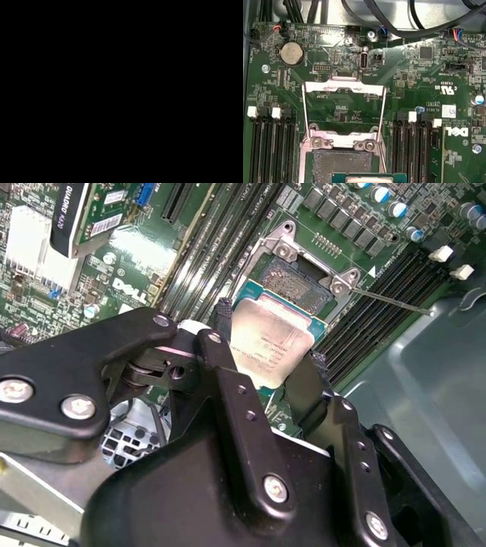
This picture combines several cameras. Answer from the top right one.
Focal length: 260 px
What depth would a depth sensor at the camera report for pixel [349, 25], in inches? Roughly is fine. Don't use digits.
ten inches
Is pixel [388, 32] more distant from the camera than 5 inches? (Y/N)
Y
How far is pixel [386, 29] from where the picture was taken, in inches? Roughly is fine. Don't use digits.
nine inches
how far is pixel [281, 46] from pixel [388, 32] in real life
In inches, please. Roughly is fine. Don't use digits.
four inches
How far off is pixel [364, 118] from pixel [349, 25], in inches? Roughly is fine. Don't use digits.
three inches
Quick one: depth of pixel [377, 146], in inches? Roughly is fine. Don't use digits.
nine inches
How far back from the lens is pixel [364, 118], in inches? Roughly is fine. Don't use digits.
nine inches
In this picture, how far from the camera is pixel [432, 56], in inches? Roughly is fine. Don't use digits.
ten inches
